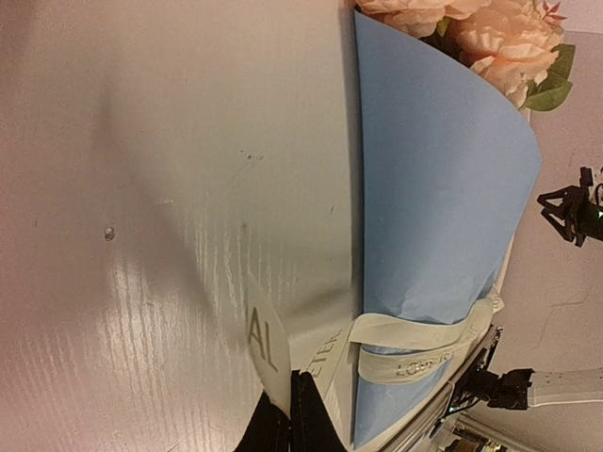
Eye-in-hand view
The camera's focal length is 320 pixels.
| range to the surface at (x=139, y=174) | 10 cm |
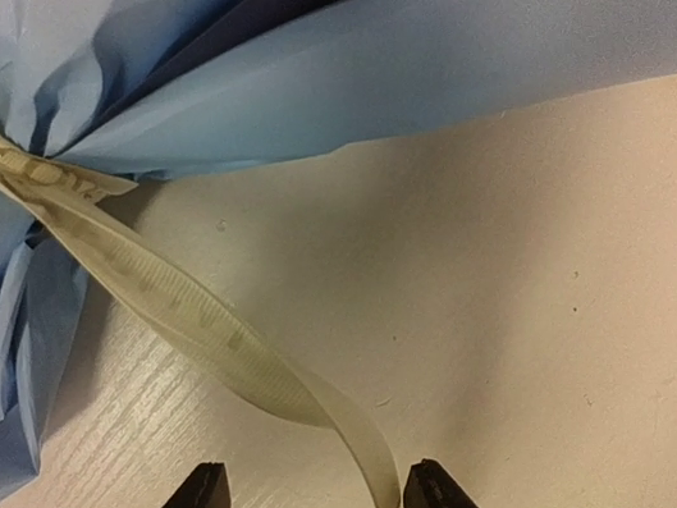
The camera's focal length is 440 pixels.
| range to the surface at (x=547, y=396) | 15 cm |
